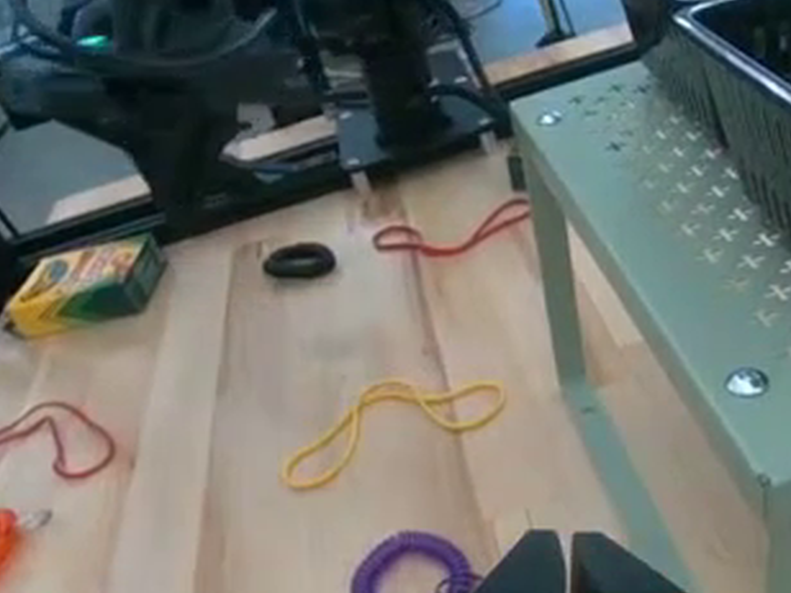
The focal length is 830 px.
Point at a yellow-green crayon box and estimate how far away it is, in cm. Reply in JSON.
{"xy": [88, 286], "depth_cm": 59.8}
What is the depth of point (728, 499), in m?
0.35
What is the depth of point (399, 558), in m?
0.37
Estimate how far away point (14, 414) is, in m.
0.54
